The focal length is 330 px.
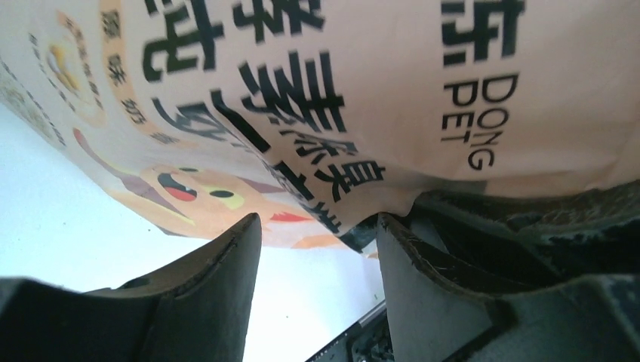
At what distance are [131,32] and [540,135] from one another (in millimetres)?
116

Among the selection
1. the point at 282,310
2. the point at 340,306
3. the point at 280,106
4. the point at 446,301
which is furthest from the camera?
the point at 340,306

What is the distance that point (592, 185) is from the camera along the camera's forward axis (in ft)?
0.27

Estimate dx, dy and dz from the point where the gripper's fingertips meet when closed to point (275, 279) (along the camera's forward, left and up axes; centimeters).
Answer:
(21.4, 5.0, -9.1)

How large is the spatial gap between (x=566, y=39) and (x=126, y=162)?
17.1 cm

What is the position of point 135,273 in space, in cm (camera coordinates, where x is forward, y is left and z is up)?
(26.4, 15.3, -7.5)

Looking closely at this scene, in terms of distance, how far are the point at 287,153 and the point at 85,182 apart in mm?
212

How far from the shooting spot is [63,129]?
0.16 meters

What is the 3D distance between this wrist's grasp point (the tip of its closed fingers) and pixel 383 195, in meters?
0.04

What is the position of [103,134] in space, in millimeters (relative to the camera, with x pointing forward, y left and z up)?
(140, 95, 21)

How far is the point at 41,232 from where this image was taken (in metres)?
0.22

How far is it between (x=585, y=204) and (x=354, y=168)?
65mm

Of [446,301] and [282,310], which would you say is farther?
[282,310]

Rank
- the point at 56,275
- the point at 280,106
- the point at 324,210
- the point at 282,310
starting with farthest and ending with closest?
the point at 282,310 > the point at 56,275 > the point at 324,210 > the point at 280,106

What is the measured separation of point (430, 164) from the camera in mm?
101

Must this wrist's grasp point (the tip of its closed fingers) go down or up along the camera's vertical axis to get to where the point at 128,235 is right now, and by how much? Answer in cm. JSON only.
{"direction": "down", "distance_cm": 2.5}

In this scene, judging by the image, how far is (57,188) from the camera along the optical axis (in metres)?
0.23

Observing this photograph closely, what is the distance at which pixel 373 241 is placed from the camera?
15.4cm

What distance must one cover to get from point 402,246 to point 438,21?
64 millimetres

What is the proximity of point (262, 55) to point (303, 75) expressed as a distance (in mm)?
12

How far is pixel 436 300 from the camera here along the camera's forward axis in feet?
0.23

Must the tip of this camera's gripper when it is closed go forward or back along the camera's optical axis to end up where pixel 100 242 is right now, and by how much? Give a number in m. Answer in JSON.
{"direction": "forward", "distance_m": 0.098}

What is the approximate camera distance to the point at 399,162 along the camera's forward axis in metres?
0.10

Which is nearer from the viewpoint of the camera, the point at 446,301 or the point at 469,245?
the point at 446,301

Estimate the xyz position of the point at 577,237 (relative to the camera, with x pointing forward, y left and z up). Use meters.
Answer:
(0.068, -0.054, -0.012)

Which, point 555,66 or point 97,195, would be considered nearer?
point 555,66

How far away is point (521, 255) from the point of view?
0.08 metres
